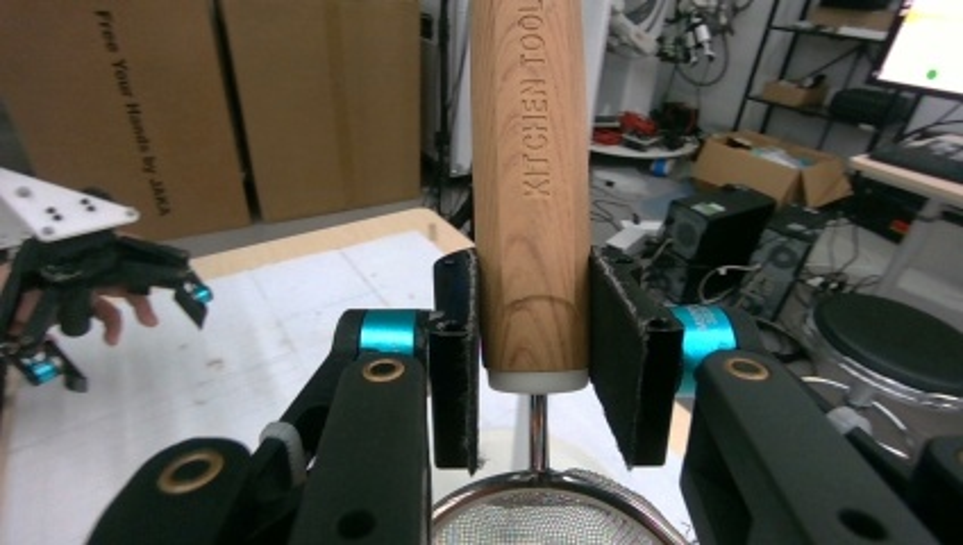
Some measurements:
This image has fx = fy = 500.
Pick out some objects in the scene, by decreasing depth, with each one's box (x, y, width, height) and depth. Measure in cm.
large brown cardboard box: [693, 132, 159, 75], 261.9 cm
large brown cardboard box: [220, 0, 200, 220], 203.2 cm
black computer tower: [663, 186, 114, 82], 170.7 cm
black computer tower: [729, 204, 98, 116], 168.3 cm
large brown cardboard box: [0, 0, 250, 238], 166.9 cm
black round stool: [804, 293, 159, 138], 98.4 cm

